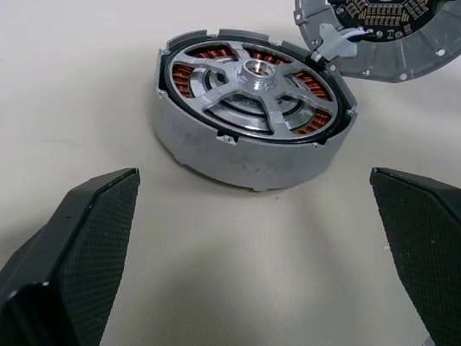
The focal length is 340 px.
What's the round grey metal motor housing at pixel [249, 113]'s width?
Around 0.085m

